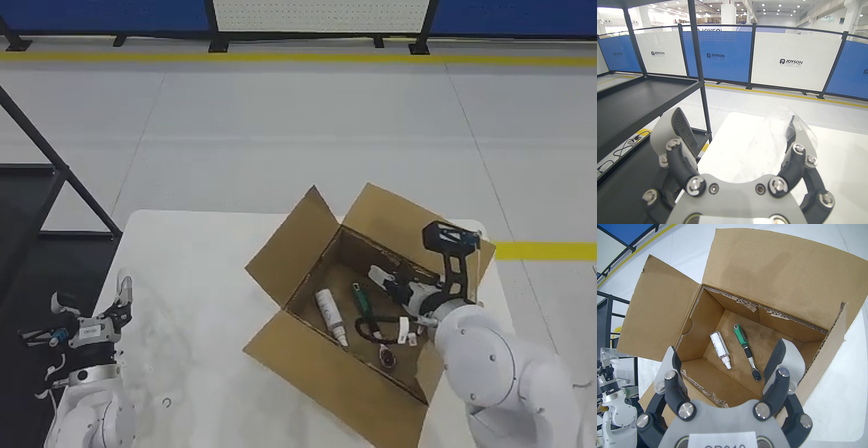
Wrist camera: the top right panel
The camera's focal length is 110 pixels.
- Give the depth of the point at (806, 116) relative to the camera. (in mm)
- 1585mm
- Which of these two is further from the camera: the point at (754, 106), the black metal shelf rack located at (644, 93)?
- the point at (754, 106)
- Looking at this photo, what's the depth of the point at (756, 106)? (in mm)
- 1825mm
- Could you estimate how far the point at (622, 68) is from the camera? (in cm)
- 301.0cm
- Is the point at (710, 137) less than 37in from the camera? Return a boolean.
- true
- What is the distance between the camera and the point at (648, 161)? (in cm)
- 57.3cm
